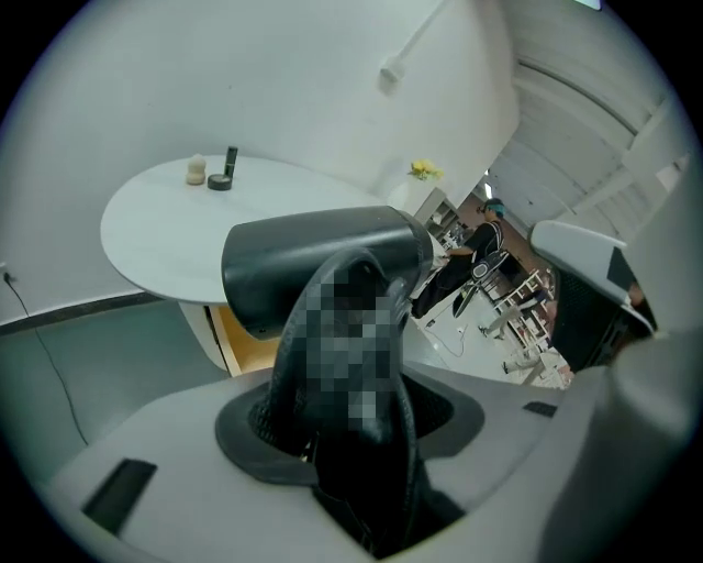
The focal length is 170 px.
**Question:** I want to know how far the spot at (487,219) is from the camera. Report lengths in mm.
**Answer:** 1352

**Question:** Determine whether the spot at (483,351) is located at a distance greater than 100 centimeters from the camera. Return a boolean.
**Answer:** true

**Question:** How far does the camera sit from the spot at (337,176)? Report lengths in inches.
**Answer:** 29.6

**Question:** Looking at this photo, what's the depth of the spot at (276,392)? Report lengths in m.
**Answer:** 0.061

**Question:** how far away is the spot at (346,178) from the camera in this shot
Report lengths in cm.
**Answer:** 78.8

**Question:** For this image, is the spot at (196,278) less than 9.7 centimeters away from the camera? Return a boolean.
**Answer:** false

